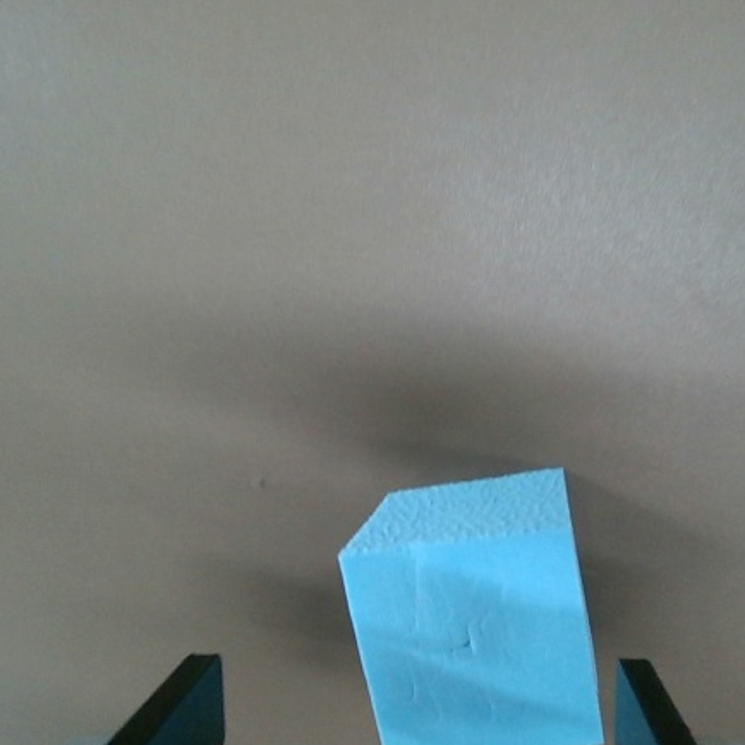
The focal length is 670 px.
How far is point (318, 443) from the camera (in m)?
0.224
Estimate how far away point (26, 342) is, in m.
0.228
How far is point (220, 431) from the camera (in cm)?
22.7
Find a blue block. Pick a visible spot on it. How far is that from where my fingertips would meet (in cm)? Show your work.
Where the fingertips would meet: pixel (421, 670), depth ≈ 16.4 cm
Blue block: pixel (464, 591), depth ≈ 15.4 cm
Ahead = object depth - fingertip depth = 15.4 - 16.4 = -1.0 cm
Right of the fingertips ≈ 1.0 cm
Down from the fingertips ≈ -2.3 cm
Straight-line distance = √(ahead² + right² + down²) = √((-1.0)² + 1.0² + (-2.3)²) = 2.7 cm
